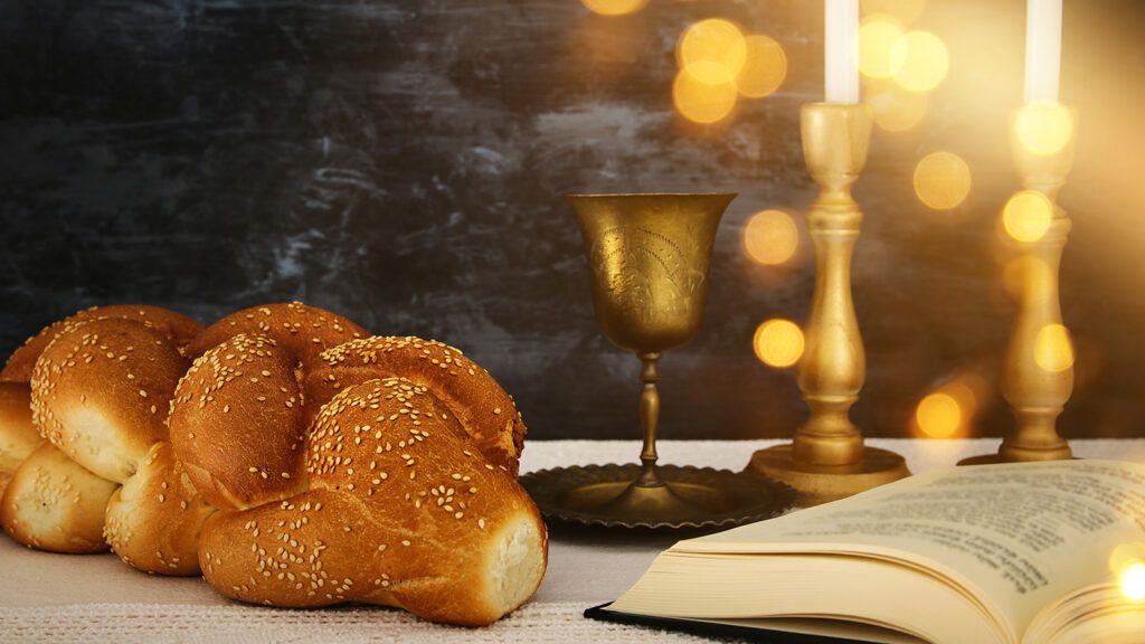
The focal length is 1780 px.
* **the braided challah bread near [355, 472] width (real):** 11.7 centimetres.
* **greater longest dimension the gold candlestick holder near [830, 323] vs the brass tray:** The gold candlestick holder.
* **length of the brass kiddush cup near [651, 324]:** 15.2 centimetres.
